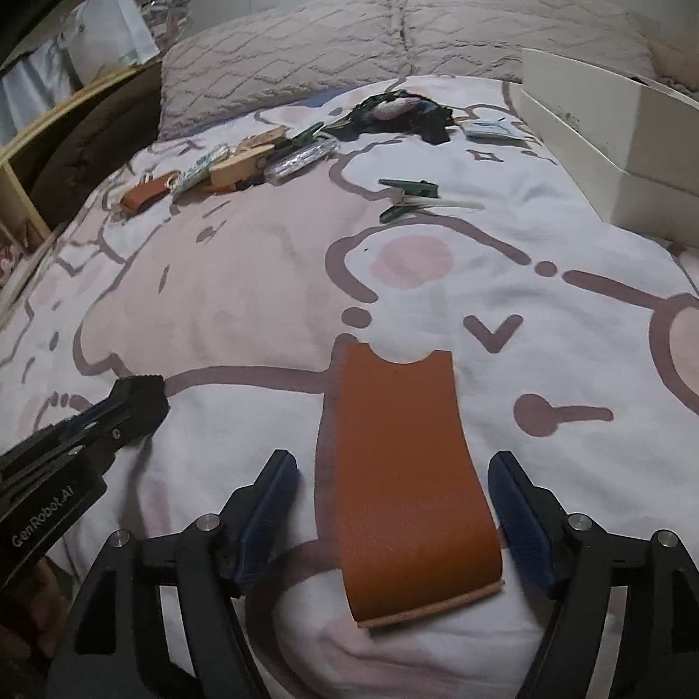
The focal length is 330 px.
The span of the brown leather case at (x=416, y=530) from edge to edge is 45 millimetres.
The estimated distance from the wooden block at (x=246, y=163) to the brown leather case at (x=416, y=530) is 379 millimetres.
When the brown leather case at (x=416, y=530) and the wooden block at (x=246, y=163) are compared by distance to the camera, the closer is the brown leather case.
